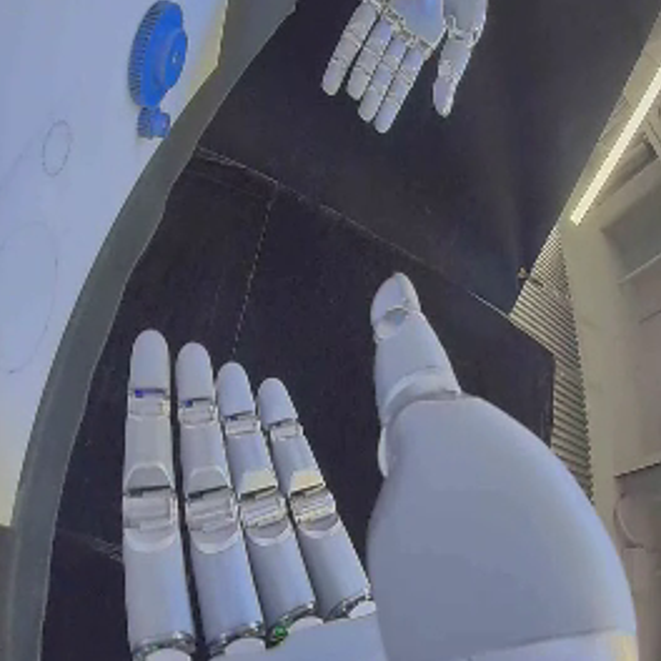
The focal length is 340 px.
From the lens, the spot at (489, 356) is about 1.09 meters away.
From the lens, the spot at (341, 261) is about 0.99 meters away.
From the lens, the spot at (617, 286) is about 2.06 meters away.
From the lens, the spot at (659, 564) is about 1.10 meters away.
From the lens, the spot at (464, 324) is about 1.09 meters away.
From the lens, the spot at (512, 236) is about 1.10 meters away.
